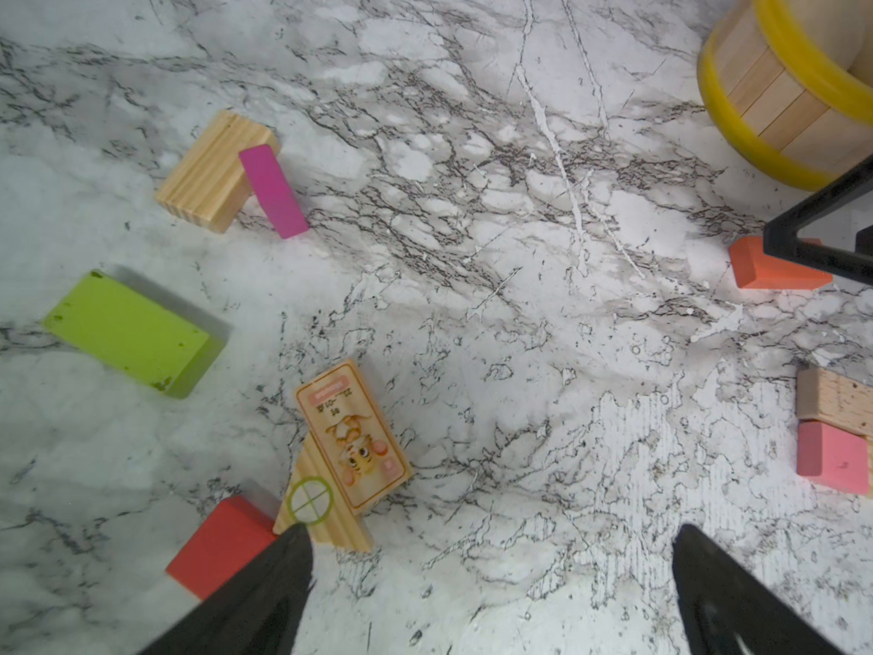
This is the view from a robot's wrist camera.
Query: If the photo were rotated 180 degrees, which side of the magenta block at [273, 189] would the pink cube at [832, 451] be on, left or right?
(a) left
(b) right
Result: (a)
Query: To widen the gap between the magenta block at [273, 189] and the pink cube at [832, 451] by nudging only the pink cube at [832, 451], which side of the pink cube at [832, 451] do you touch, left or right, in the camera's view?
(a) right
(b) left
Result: (b)
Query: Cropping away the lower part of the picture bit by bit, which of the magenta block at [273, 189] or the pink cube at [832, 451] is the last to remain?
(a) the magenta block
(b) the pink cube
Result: (a)
